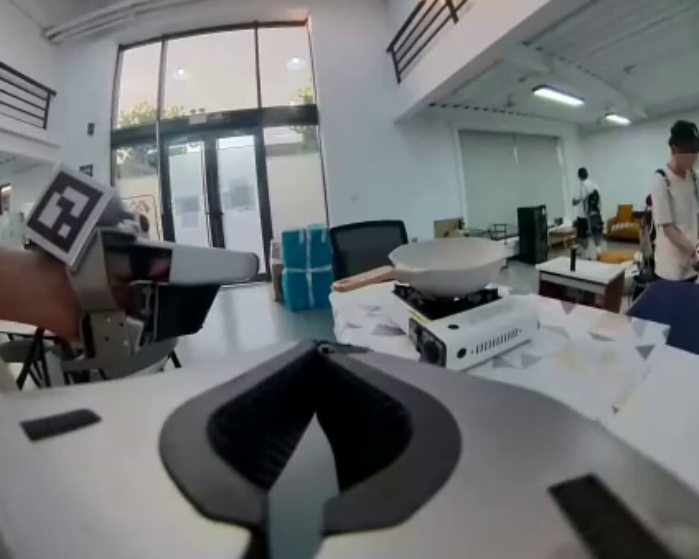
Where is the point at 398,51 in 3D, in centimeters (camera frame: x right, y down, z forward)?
(91.3, -352.8, 291.5)

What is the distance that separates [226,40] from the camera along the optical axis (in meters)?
2.61

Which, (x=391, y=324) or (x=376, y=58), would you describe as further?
(x=376, y=58)

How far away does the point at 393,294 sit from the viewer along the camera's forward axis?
726 mm

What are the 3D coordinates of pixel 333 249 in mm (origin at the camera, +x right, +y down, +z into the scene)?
(-90, -171, 1451)

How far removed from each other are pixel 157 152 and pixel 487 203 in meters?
5.81

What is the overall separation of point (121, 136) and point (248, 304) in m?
3.53

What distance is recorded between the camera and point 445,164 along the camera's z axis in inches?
152.01

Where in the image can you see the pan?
(447, 264)

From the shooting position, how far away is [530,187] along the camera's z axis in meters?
4.44

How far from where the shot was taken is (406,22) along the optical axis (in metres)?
2.35

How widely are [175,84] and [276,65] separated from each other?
69.41 inches

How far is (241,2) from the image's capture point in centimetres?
217.9

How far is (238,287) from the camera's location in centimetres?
377.9

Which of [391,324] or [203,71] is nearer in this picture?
[391,324]

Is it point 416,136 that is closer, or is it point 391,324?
point 391,324

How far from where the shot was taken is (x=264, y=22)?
2665 millimetres

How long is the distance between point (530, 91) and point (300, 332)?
4717 millimetres
